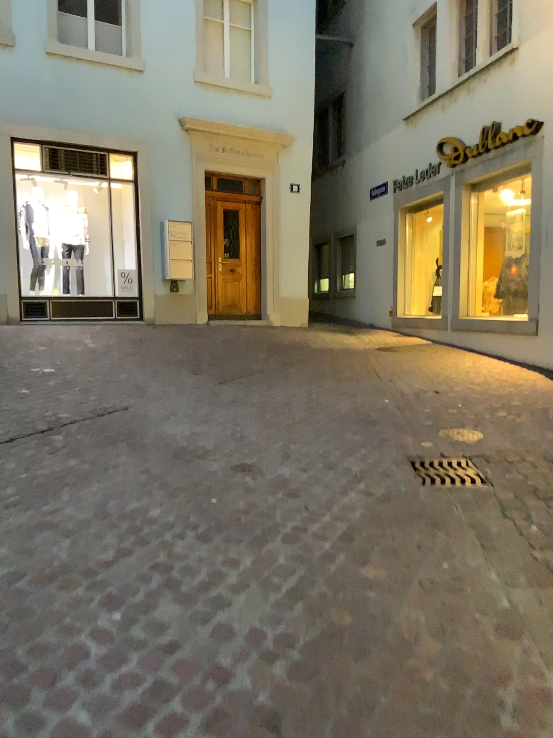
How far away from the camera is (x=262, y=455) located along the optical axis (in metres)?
3.73

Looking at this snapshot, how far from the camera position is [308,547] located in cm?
257

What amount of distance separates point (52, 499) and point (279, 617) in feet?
4.58

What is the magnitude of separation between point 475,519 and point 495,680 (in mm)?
1161

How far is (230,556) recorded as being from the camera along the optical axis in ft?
8.11

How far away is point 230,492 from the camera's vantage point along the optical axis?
10.2ft

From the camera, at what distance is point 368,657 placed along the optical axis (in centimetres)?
188

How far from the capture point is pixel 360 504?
3047mm

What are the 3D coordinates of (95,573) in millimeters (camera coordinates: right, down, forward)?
(-671, 792, 2273)

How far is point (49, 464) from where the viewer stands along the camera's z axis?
11.1ft

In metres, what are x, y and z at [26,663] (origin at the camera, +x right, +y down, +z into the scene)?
(-0.73, 0.88, 1.78)

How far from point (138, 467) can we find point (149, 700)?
5.99ft

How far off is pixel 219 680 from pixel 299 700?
0.78 ft

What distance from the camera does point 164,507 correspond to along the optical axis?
2.91 meters

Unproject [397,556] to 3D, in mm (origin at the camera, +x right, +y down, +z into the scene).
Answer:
(506, 809, 2527)

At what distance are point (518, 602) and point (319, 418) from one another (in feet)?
8.59

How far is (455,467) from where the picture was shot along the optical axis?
12.0 feet
